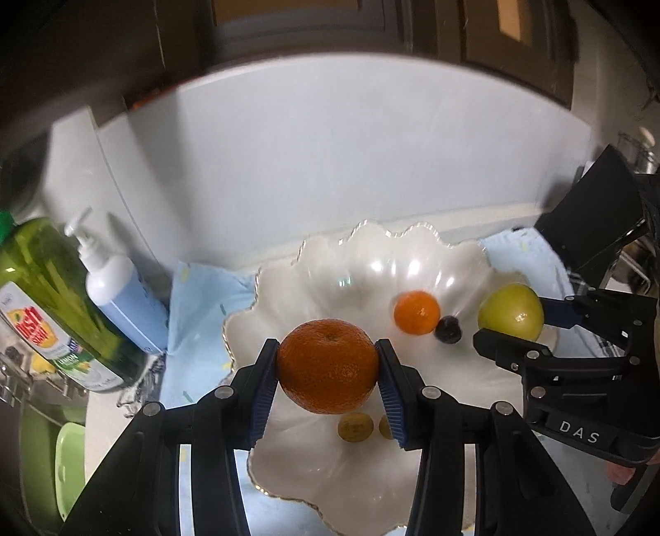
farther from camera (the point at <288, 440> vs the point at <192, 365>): point at <192, 365>
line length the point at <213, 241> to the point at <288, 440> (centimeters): 21
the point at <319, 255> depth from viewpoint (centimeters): 26
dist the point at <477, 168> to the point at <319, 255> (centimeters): 23
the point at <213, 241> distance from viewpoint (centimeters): 25
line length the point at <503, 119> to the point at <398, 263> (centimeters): 24
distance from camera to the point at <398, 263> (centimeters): 27
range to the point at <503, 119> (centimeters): 21
